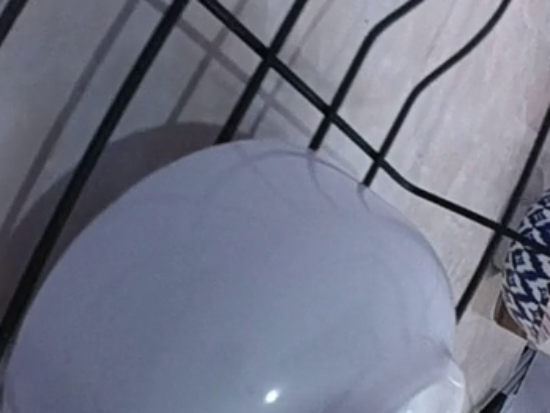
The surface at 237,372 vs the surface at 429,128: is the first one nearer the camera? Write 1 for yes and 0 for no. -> 1
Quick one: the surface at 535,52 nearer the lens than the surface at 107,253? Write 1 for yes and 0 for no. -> 0
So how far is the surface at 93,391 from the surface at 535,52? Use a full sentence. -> The direct distance between the surface at 93,391 and the surface at 535,52 works out to 31 centimetres.
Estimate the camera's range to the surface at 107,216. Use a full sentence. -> In this image, the depth of the surface at 107,216 is roughly 10 centimetres.
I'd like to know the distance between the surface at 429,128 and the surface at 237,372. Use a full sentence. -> A string stretched from the surface at 429,128 to the surface at 237,372 would measure 17 centimetres.
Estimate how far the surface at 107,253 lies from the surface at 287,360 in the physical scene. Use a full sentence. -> The distance from the surface at 287,360 to the surface at 107,253 is 4 centimetres.
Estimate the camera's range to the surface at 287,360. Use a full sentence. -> The camera is separated from the surface at 287,360 by 9 centimetres.
